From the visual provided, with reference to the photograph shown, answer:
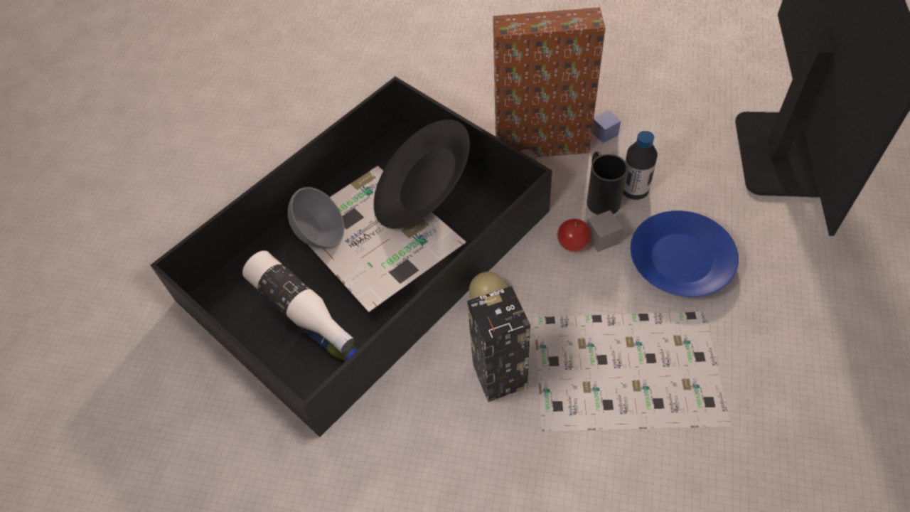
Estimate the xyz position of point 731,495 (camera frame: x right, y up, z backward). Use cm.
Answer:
(41.5, -35.9, -112.1)

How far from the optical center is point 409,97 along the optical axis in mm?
1518

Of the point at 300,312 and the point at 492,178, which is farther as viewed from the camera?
the point at 492,178

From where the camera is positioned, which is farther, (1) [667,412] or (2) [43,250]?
(2) [43,250]

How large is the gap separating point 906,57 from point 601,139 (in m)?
0.613

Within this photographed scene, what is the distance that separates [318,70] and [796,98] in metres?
1.009

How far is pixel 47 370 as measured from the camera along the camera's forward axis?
1312 millimetres

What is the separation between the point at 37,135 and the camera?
165.0 cm

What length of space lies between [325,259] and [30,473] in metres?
0.586

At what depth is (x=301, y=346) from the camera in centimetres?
130.5

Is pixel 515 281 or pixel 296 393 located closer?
pixel 296 393

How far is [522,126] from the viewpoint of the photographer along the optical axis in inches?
57.15

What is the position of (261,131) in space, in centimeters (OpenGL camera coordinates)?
(-41.8, 26.8, -161.5)

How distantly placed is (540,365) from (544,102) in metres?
0.494

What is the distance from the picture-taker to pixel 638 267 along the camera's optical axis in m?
1.336

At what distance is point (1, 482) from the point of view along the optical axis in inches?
47.26

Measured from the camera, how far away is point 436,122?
1.418 meters
